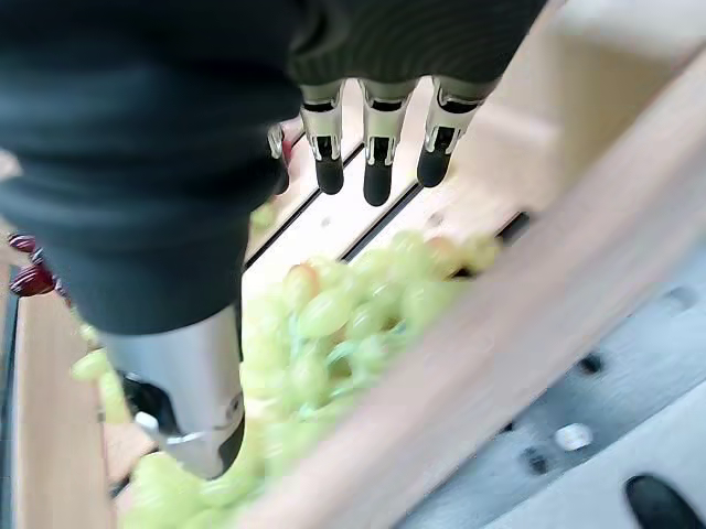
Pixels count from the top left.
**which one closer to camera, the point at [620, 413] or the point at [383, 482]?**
The point at [383, 482] is nearer.

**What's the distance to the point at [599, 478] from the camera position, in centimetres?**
Looks like 13.9 centimeters.

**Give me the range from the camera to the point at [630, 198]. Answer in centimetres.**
Roughly 9.7 centimeters from the viewpoint.

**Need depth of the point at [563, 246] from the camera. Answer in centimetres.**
It's 10.1 centimeters away.

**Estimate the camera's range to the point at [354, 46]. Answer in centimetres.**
6.0 centimeters from the camera.

